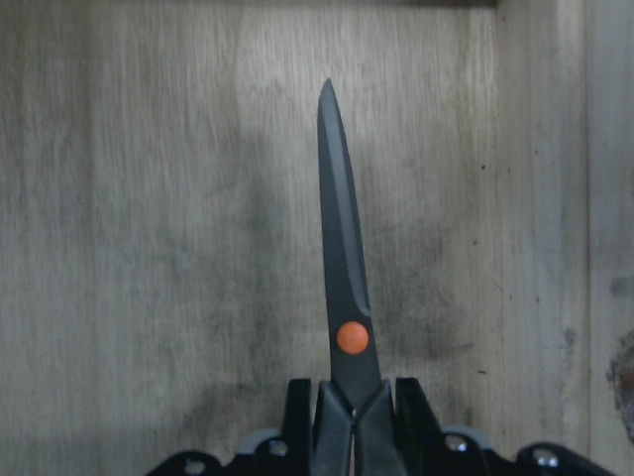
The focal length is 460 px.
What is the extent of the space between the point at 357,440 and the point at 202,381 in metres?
0.063

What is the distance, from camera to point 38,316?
162 mm

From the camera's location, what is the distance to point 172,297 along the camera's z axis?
0.167 m

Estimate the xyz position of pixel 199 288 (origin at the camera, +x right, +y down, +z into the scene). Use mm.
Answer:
(-43, 18, 168)

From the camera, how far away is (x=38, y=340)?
0.532ft

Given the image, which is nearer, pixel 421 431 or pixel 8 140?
pixel 421 431

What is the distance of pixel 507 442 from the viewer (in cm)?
18.8

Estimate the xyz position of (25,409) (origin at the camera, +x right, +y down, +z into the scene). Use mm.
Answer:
(-104, 60, 163)

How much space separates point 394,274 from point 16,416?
0.482 ft

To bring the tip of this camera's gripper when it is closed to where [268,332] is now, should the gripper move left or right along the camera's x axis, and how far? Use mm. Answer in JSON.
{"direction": "left", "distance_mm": 31}

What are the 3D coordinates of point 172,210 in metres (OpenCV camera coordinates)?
(-0.052, -0.010, 0.166)

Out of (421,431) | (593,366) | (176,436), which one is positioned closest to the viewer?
(421,431)

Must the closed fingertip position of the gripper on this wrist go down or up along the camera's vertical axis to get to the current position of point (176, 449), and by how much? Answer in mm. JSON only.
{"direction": "down", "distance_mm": 20}

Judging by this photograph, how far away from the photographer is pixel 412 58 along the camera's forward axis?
0.575 ft

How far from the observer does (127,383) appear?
0.547 feet

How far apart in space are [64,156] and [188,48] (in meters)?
0.058

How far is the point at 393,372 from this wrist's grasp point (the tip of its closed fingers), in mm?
28

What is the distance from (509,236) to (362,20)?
10.0 centimetres

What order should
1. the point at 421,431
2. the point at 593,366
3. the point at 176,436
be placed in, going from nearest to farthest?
the point at 421,431 < the point at 593,366 < the point at 176,436

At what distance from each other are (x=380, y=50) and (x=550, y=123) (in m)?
0.066

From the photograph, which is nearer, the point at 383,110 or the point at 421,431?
the point at 421,431

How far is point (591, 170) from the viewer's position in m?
0.141

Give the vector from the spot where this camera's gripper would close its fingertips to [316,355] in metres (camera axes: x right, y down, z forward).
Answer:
(-0.013, -0.013, 0.016)

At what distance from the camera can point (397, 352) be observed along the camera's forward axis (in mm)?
181

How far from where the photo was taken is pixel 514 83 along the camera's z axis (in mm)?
171

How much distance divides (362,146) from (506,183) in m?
0.059
